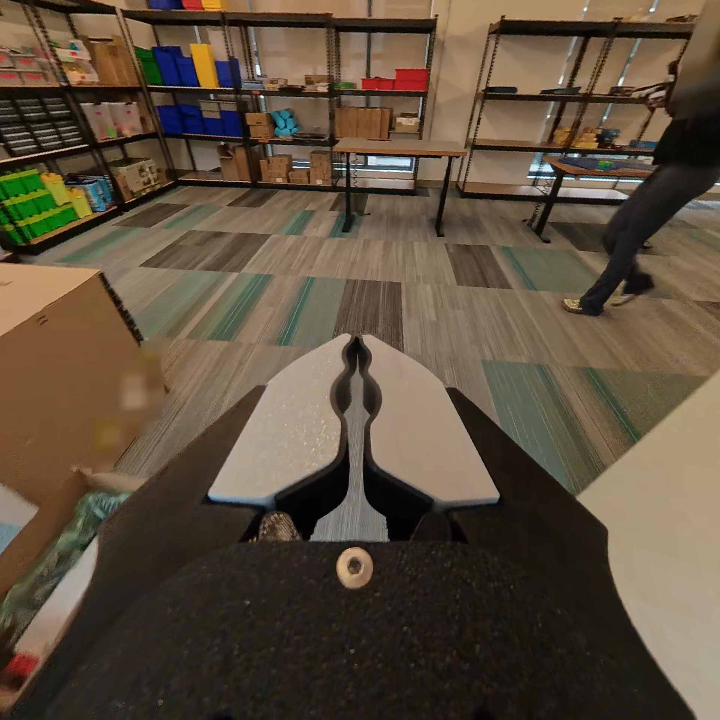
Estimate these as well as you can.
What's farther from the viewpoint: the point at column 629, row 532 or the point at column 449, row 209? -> the point at column 449, row 209
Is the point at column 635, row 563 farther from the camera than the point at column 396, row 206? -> no
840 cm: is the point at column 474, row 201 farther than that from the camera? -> no
